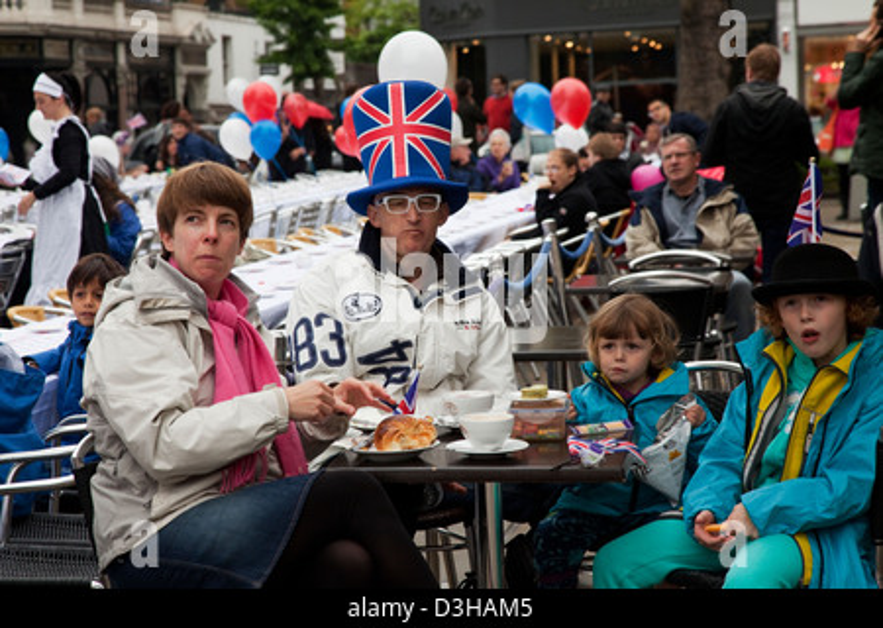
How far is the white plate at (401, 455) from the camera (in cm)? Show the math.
Opposite edges: (350, 450), (434, 447)
Real size: about 22.1 cm
Size in pixels = sqrt((434 - 350)^2 + (450 - 447)^2) = 84 px
Focal length: about 1260 px
Distance = focal length * real size / size in pixels = 1260 * 22.1 / 84 = 331.5 cm
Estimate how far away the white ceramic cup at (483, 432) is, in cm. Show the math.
Opposite edges: (460, 425), (513, 425)
Real size: about 13.7 cm
Size in pixels = 513 - 460 = 53 px
Distance = focal length * real size / size in pixels = 1260 * 13.7 / 53 = 325.7 cm
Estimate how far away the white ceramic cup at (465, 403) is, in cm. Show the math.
Opposite edges: (443, 406), (495, 397)
Real size: about 15.2 cm
Size in pixels = sqrt((495 - 443)^2 + (406 - 397)^2) = 53 px
Distance = focal length * real size / size in pixels = 1260 * 15.2 / 53 = 361.4 cm
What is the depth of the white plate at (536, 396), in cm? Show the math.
Opposite edges: (510, 396), (567, 394)
Real size: about 16.3 cm
Size in pixels = sqrt((567 - 510)^2 + (396 - 394)^2) = 57 px
Distance = focal length * real size / size in pixels = 1260 * 16.3 / 57 = 360.3 cm
